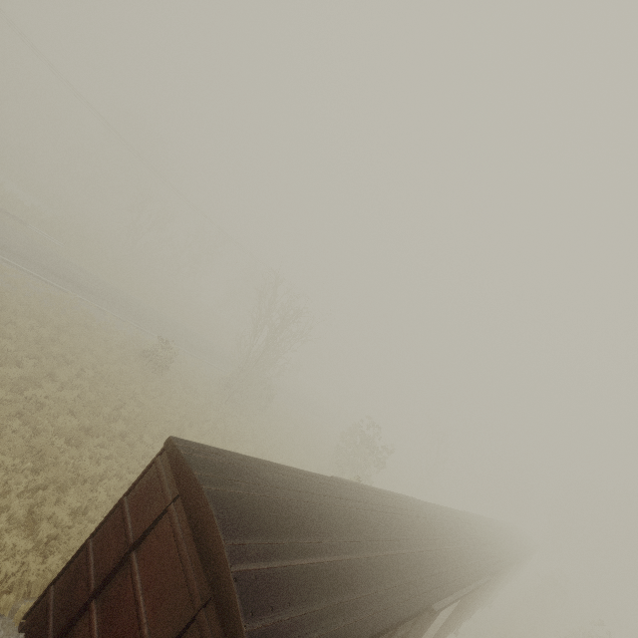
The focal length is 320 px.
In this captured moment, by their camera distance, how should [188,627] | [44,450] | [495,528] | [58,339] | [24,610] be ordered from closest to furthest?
1. [188,627]
2. [24,610]
3. [44,450]
4. [58,339]
5. [495,528]

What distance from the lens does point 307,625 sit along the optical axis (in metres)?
3.87

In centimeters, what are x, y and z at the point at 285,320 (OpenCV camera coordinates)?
(-256, 11, 2445)

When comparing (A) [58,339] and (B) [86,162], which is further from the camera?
(B) [86,162]

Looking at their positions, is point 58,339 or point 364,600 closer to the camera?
point 364,600

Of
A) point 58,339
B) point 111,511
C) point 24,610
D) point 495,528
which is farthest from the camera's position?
point 495,528

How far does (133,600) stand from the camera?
420 cm

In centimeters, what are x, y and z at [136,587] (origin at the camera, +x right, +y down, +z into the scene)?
(-242, 356, 422)

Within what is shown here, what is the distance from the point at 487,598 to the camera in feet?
63.5

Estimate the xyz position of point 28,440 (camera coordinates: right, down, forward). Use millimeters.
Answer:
(-8839, 3684, 9703)

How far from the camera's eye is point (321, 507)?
21.1 feet

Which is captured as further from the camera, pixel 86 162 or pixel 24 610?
pixel 86 162

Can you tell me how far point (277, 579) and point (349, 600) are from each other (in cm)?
154

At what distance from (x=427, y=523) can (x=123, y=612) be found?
983 centimetres

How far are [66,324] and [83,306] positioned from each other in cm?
428

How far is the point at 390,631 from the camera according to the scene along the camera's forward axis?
17.3 feet

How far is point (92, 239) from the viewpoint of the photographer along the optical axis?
3341cm

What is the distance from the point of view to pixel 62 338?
50.0 ft

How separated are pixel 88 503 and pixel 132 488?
6.18 m

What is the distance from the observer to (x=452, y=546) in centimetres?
1084
